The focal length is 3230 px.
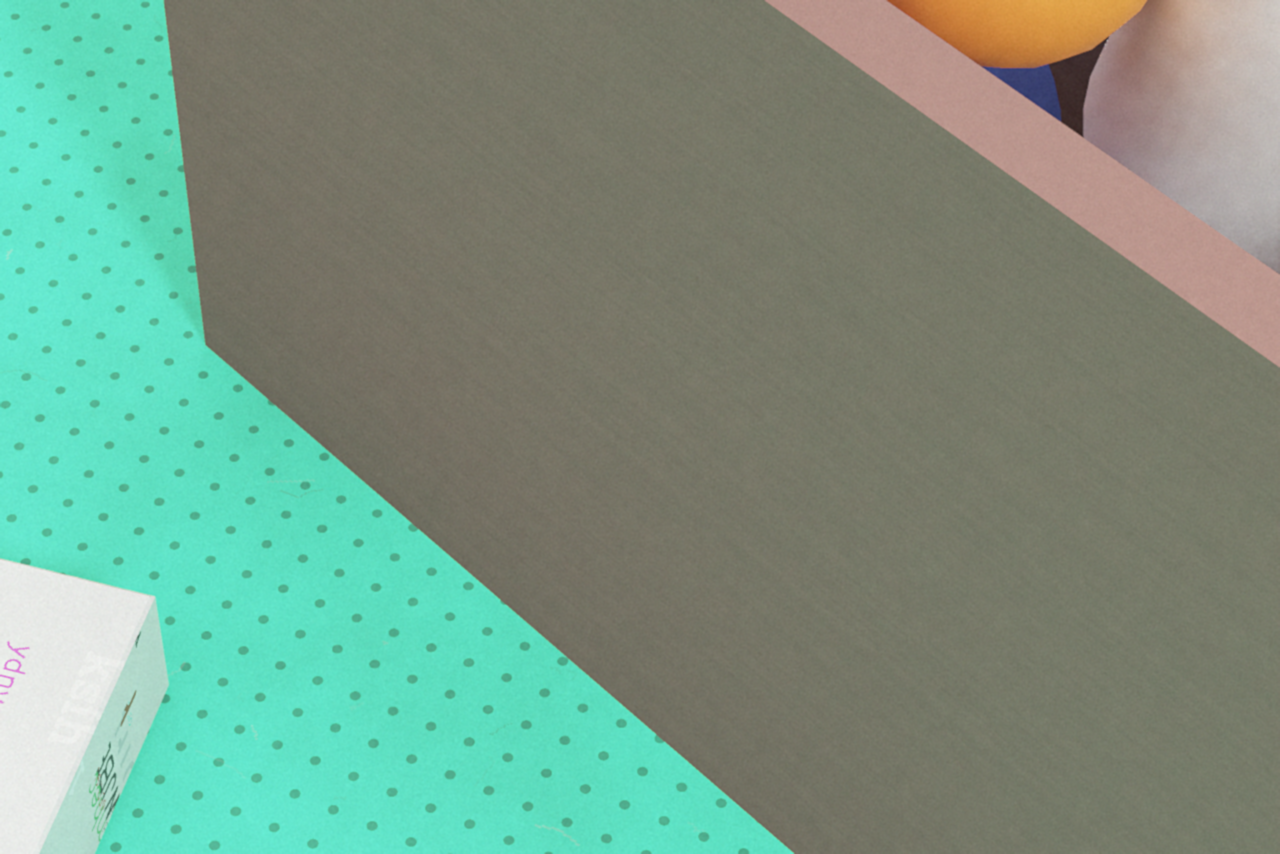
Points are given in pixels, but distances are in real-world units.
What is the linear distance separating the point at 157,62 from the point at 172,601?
16.1cm

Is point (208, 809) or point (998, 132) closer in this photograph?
point (998, 132)

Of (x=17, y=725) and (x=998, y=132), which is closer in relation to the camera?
(x=998, y=132)

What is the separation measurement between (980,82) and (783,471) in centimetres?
10.8

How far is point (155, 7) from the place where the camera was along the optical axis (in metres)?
0.798

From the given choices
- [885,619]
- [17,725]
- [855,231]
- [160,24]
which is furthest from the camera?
[160,24]

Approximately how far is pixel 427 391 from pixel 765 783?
0.105m

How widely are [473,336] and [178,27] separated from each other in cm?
8.9

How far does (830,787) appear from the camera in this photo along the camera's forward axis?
0.624 meters

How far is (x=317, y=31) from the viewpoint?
23.82 inches

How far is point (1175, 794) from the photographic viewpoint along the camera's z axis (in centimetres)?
53.3

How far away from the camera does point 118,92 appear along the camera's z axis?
0.779 m

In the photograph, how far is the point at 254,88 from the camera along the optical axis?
25.14 inches

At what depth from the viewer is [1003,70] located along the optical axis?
0.664m

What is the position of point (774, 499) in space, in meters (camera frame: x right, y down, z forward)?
(0.024, 0.013, 0.577)

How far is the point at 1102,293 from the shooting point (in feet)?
1.542

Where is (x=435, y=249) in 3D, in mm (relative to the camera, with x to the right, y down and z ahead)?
(-39, -34, 620)

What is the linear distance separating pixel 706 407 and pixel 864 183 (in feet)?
0.285

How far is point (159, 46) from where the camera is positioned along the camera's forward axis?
78.9cm

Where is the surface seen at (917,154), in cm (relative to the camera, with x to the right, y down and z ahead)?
(4.2, -4.1, 48.5)

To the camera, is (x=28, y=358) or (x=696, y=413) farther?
(x=28, y=358)

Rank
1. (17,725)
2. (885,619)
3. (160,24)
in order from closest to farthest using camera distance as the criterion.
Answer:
(885,619)
(17,725)
(160,24)

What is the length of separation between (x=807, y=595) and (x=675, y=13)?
12.5 centimetres
